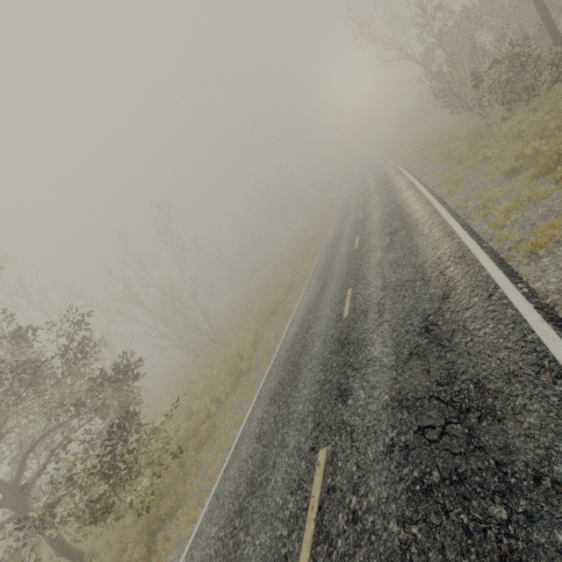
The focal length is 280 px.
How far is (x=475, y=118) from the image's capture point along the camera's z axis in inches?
625

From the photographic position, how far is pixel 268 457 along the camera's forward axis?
19.3 ft

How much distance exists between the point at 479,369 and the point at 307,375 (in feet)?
13.7

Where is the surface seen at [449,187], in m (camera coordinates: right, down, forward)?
(6.38, -3.55, 10.66)

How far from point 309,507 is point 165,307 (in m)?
21.8

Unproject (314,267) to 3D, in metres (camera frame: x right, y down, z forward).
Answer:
(2.11, -0.85, 17.52)

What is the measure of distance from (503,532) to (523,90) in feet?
45.6

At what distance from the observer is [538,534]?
237 centimetres

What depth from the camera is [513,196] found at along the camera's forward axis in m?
7.16

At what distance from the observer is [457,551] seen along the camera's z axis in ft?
8.68

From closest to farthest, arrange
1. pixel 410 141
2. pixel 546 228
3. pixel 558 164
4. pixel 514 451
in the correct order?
pixel 514 451 < pixel 546 228 < pixel 558 164 < pixel 410 141

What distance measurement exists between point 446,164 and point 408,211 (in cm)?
418

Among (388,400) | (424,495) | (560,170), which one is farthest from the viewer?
(560,170)

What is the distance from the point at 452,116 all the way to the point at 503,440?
2526 centimetres

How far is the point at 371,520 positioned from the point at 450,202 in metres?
9.74

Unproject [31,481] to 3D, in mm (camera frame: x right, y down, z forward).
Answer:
(-7828, 6287, 8805)

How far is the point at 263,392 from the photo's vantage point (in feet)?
28.7

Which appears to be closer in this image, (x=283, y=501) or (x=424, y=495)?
(x=424, y=495)

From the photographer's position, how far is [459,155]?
1233cm

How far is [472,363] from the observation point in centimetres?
407

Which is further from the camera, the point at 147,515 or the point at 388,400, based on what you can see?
the point at 147,515
